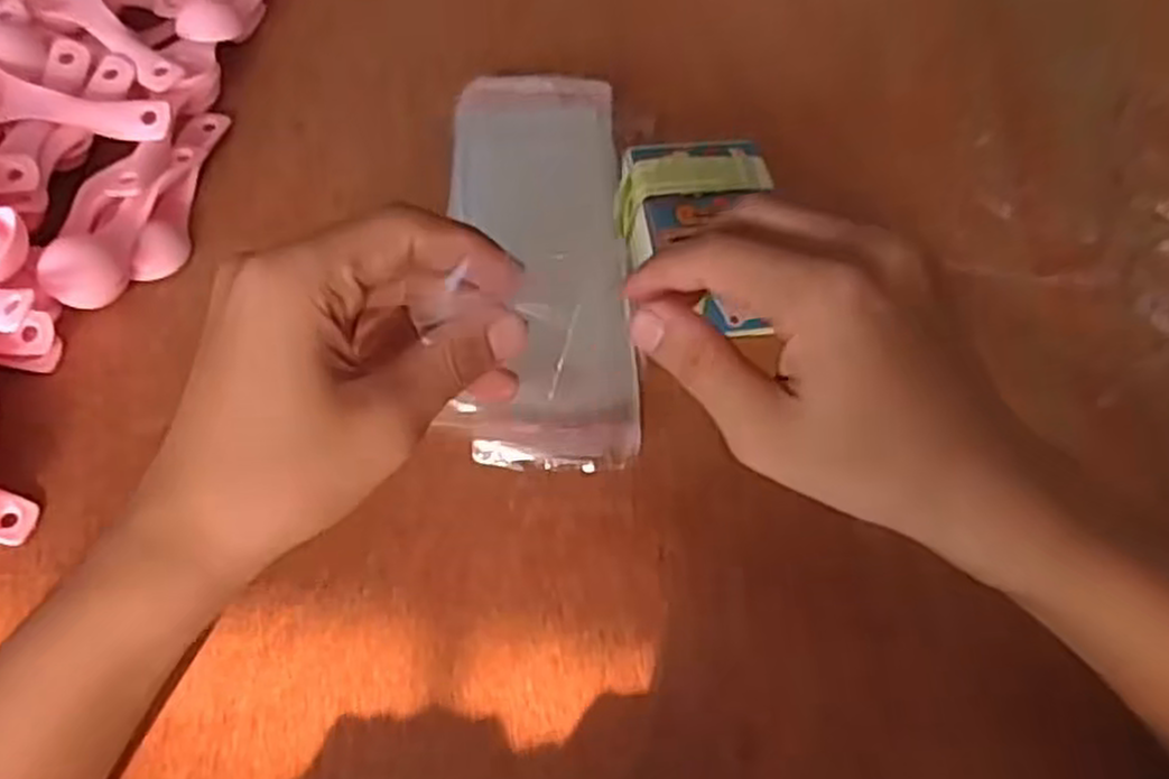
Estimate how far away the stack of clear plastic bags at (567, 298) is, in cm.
41.3
